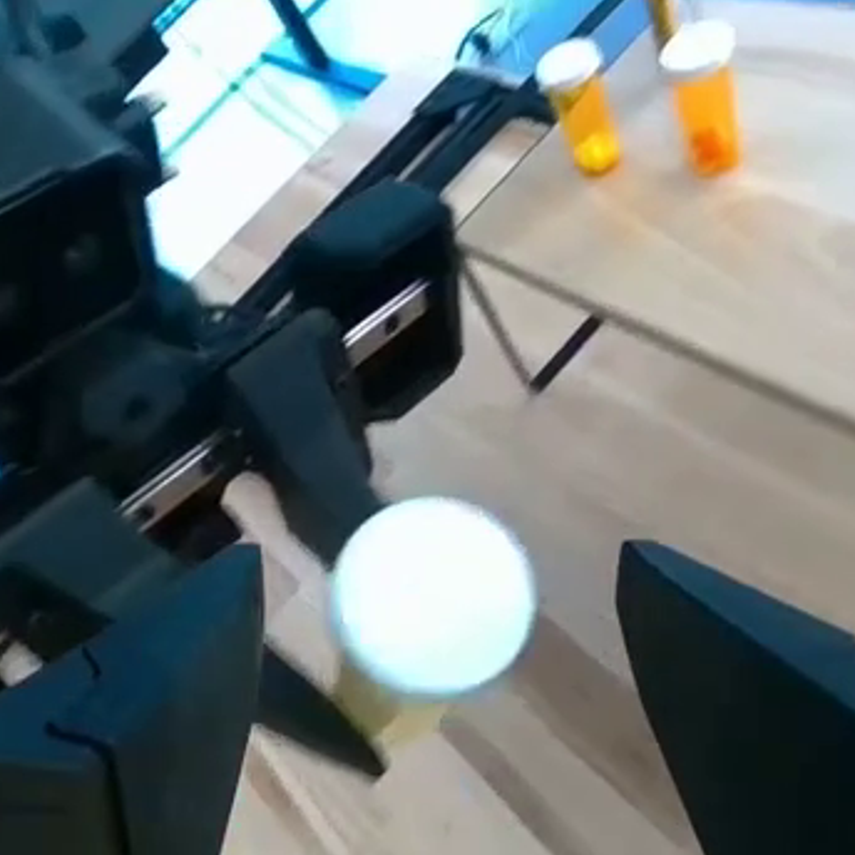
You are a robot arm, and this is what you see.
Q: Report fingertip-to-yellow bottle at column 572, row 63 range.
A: 32.3 centimeters
